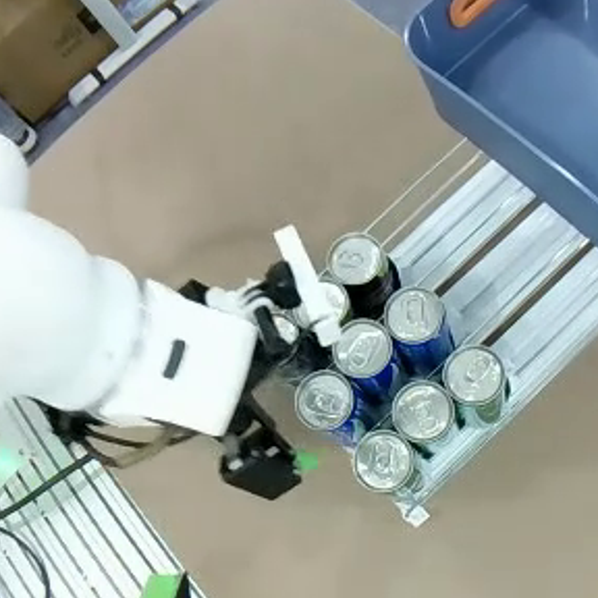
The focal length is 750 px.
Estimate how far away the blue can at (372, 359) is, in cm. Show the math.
True span ≈ 4.7 cm
Edge pixels: (350, 379), (391, 342)
Span in pixels = √((391 − 350)² + (379 − 342)²) = 55 px
Depth = focal length × true span ÷ span in pixels = 750 × 4.7 ÷ 55 = 64.1 cm
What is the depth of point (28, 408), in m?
0.995
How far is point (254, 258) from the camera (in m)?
0.827
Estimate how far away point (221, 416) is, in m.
0.388
